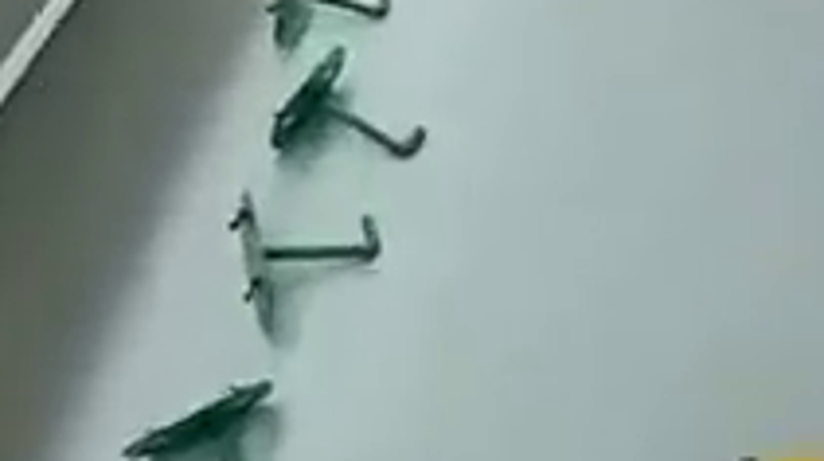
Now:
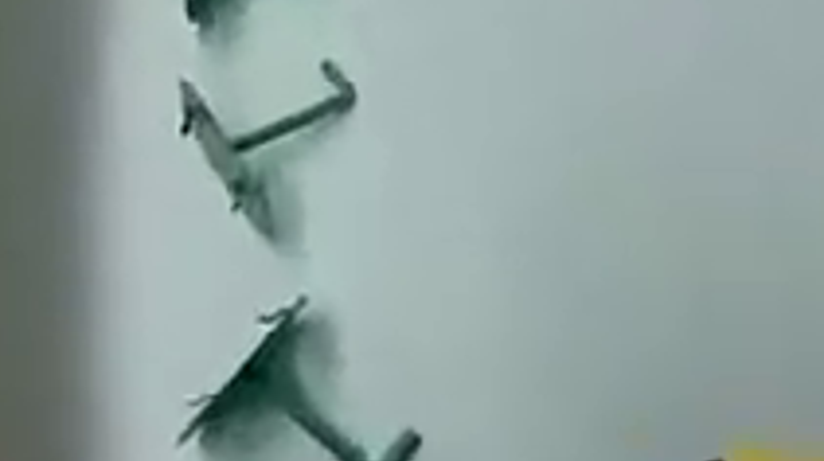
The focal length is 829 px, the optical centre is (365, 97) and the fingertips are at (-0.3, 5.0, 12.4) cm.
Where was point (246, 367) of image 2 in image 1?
[201, 416]
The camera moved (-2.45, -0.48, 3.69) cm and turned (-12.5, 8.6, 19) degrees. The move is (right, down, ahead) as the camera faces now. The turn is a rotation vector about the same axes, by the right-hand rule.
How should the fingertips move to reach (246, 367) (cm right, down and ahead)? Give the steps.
In image 1: (201, 416)
Lens distortion: too large to triangulate
Depth by eye ≈ 18.4 cm
Right of the camera ≈ -2.8 cm
Down from the camera ≈ 6.3 cm
From the fingertips = (right, down, depth) − fingertips = (-2.8, 6.3, 18.4) − (-0.3, 5.0, 12.4) = (-2.5, 1.3, 6.0) cm
Between the fingers? no
